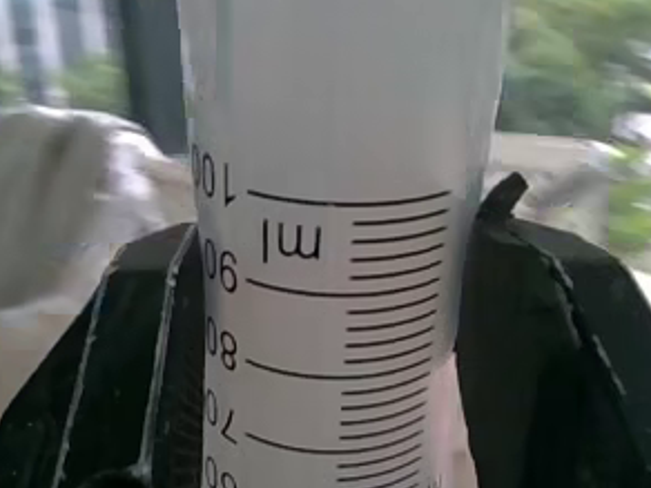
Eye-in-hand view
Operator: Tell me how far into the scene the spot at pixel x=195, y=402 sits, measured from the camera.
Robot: roughly 7.9 centimetres
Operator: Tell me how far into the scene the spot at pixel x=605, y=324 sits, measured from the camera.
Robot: roughly 7.1 centimetres
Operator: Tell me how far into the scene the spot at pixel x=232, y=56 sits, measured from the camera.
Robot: roughly 8.1 centimetres
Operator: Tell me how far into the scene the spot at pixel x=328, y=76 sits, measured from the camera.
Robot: roughly 8.0 centimetres
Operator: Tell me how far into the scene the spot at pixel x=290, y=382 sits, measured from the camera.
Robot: roughly 9.0 centimetres
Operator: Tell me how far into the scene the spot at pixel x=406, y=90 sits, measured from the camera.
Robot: roughly 8.1 centimetres
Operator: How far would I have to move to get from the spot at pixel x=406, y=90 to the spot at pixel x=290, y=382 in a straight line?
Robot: roughly 3.2 centimetres
